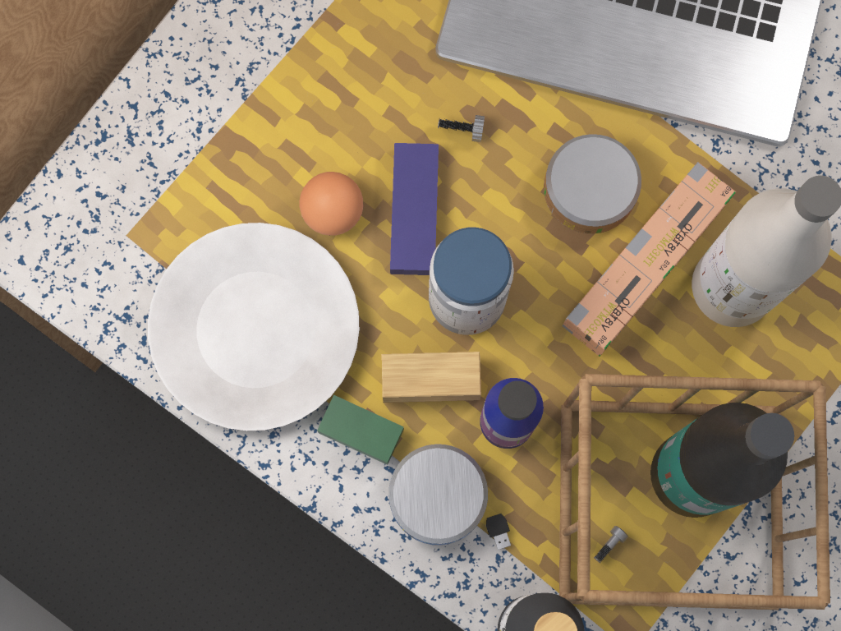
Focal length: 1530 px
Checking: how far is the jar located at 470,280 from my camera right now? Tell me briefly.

1.24m from the camera.

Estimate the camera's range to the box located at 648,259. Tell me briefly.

That's 1.34m.

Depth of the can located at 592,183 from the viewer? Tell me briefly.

It's 1.36m away.

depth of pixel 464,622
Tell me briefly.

Pixel 464,622 sits about 1.32m away.

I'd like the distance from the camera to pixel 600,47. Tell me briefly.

I'd say 1.41m.

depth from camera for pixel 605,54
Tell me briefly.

Maybe 1.40m.

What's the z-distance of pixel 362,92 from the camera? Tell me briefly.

Roughly 1.41m.

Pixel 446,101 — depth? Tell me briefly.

It's 1.41m away.

